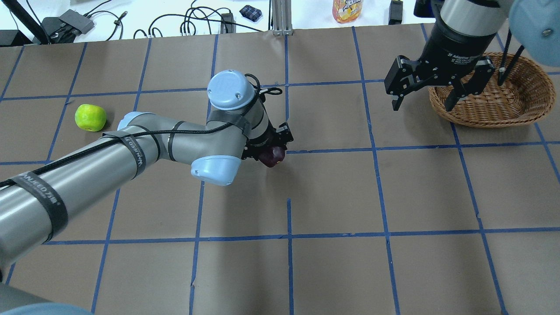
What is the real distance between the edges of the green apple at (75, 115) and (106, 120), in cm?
7.8
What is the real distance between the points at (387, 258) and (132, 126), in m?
0.637
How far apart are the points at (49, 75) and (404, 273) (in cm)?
127.8
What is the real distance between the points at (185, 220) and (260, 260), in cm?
23.0
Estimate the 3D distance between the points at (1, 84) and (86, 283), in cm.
79.2
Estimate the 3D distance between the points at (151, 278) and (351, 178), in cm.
57.7
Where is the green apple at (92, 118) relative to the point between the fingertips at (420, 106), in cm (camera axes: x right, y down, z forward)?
-80.4, -2.4, 35.6
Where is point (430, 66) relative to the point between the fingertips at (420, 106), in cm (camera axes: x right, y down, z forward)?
-2.9, -4.2, -9.5
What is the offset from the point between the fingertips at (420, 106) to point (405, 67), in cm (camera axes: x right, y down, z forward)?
-6.4, -4.2, -9.0
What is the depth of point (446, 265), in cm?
74.1
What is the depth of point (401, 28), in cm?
104.8
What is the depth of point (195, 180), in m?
0.867
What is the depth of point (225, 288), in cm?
74.4
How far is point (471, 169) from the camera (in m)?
0.834
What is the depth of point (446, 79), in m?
0.469
